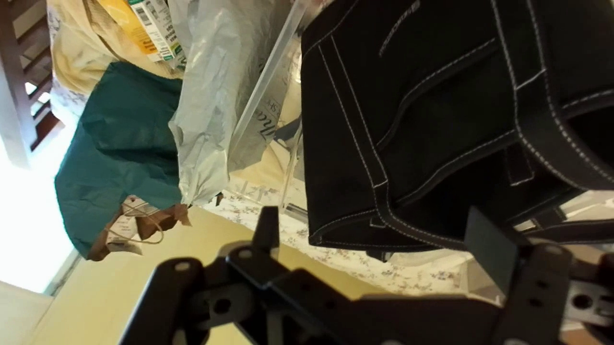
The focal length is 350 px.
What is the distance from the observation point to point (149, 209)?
78.1 centimetres

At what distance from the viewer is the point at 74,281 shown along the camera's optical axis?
1023mm

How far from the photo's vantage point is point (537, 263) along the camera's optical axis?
107mm

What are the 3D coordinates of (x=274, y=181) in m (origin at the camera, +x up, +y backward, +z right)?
(-0.016, -0.893, -0.089)

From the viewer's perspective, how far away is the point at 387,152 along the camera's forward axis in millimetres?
440

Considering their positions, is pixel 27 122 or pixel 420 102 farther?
pixel 27 122

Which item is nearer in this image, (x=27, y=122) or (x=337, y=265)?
(x=27, y=122)

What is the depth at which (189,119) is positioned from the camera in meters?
0.469

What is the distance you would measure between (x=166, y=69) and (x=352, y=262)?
0.895 metres

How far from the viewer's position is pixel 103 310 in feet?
3.424

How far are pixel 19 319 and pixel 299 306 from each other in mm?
1247

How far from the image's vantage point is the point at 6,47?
0.654m

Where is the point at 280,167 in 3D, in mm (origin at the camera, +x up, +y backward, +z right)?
(18, -860, -71)

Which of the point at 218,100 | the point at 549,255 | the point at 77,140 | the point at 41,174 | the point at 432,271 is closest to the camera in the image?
the point at 549,255

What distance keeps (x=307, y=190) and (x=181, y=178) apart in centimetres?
17.7

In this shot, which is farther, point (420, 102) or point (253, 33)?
point (253, 33)

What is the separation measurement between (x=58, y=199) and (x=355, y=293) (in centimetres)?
102.6

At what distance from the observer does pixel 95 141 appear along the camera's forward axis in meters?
0.585

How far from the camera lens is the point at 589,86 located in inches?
9.07

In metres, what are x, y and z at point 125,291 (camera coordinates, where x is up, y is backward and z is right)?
(-0.355, -1.076, -0.563)

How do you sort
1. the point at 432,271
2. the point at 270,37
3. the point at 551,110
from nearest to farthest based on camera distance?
the point at 551,110 < the point at 270,37 < the point at 432,271

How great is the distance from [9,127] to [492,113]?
39.24 inches

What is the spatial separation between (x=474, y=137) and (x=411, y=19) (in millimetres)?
158
